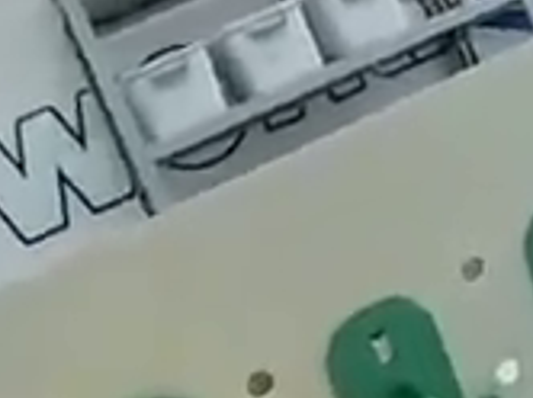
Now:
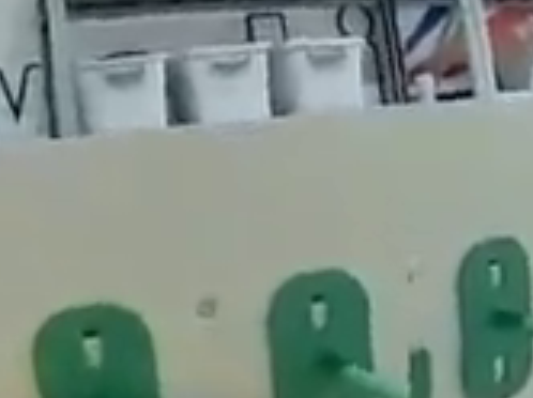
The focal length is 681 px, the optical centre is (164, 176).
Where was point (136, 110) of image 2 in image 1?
[190, 104]
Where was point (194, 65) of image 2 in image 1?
[234, 41]
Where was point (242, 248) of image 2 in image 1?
[282, 309]
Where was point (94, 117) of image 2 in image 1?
[154, 122]
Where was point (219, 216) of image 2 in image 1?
[248, 284]
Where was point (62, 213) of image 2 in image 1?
[82, 333]
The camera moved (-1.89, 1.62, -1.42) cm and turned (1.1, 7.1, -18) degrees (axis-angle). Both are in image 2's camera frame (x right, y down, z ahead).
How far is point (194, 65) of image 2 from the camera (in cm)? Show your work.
Same point in image 1: (234, 41)
Lens distortion: small
Without the rotation = (234, 41) rotated by (-1.1, -7.1, 18) degrees = (186, 70)
Shift in x = 186 - 194 = -8 px, too small to triangulate
Depth ≈ 208.8 cm
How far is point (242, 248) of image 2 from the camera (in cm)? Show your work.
Same point in image 1: (282, 309)
Lens distortion: small
Without the rotation = (282, 309) rotated by (-1.1, -7.1, 18) degrees = (150, 338)
Shift in x = 150 - 242 = -92 px
Pixels from centre = 150 - 164 = -14 px
Depth = (focal length · move right - pixels from centre · move ahead) / shift = (681 · (-1.89) - (-14) · (-1.42)) / (-92) = (-1287.09 - 19.88) / (-92) = -1306.97 / (-92) = 14.2 cm
